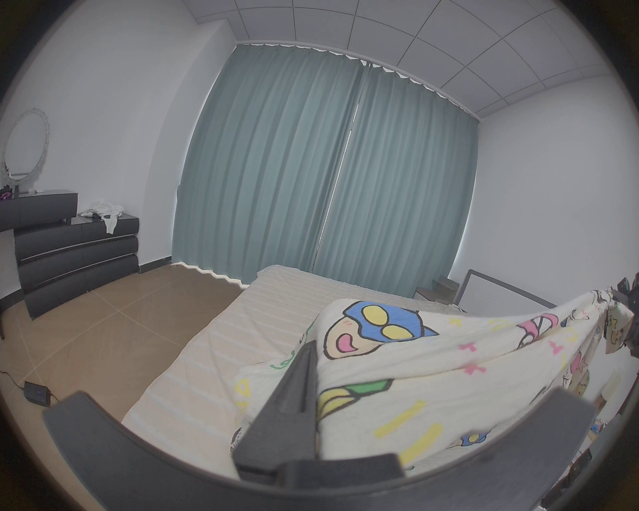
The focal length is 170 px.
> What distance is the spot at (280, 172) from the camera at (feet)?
5.1
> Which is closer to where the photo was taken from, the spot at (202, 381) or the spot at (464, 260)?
spot at (202, 381)
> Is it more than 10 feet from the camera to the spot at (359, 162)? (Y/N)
N
